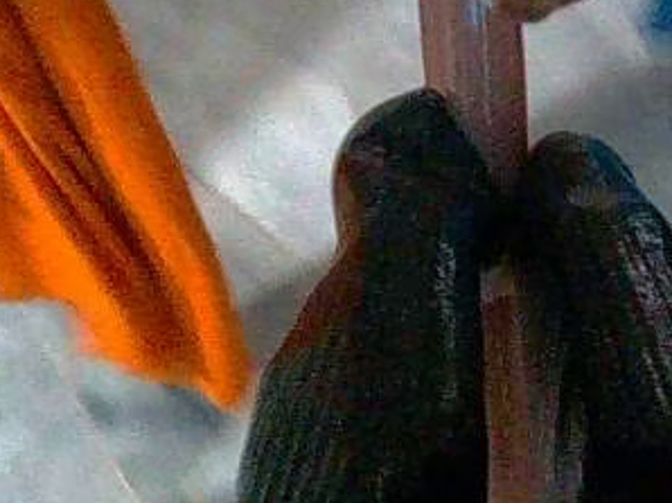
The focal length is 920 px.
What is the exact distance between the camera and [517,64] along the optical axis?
0.094 metres

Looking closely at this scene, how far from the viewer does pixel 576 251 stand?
2.80 inches

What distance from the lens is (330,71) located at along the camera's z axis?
35.34 inches

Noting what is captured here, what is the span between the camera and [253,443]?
0.064 m

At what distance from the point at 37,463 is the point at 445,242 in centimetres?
77.7

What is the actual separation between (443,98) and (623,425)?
0.153ft

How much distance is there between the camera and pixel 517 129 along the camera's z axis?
0.306 ft

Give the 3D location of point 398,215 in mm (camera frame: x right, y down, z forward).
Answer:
(5, -3, 76)

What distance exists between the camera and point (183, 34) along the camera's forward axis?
0.936 meters

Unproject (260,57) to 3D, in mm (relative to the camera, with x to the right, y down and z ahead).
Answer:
(-75, -195, 915)

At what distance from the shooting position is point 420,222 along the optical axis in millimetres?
74

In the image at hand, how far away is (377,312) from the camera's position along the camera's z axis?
0.215 ft

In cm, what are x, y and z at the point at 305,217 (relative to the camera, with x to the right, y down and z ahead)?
(-2.6, -3.2, 84.0)

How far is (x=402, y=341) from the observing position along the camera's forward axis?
0.063 meters
